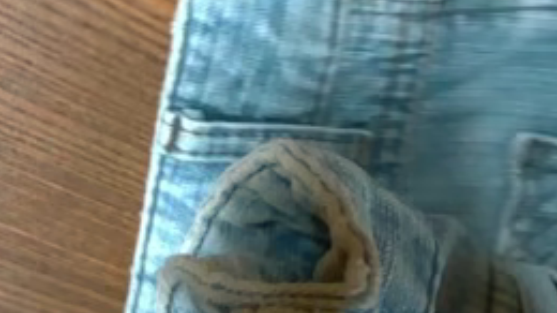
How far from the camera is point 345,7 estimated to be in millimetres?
176

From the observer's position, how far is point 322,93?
18.1cm

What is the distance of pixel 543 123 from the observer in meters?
0.197

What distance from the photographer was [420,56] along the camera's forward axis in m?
0.183

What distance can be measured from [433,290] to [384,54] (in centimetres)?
6.8

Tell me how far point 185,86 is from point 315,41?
3.5 cm

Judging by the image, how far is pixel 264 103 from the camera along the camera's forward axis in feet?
0.589

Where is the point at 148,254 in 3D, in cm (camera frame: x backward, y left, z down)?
(-18.6, 3.4, 2.5)

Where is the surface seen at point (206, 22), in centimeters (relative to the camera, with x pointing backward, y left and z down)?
(-17.5, 1.8, -3.4)

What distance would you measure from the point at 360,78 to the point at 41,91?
8.0cm

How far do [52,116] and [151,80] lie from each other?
26 millimetres

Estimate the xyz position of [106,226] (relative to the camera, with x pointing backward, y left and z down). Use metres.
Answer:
(-0.185, 0.045, 0.018)

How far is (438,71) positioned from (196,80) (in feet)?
0.213

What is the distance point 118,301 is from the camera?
0.190 m

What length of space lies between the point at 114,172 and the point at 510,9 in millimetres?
114

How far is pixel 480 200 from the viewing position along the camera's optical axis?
0.198 m

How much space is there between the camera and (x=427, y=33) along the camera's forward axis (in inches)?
7.16

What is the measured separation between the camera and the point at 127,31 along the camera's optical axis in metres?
0.173
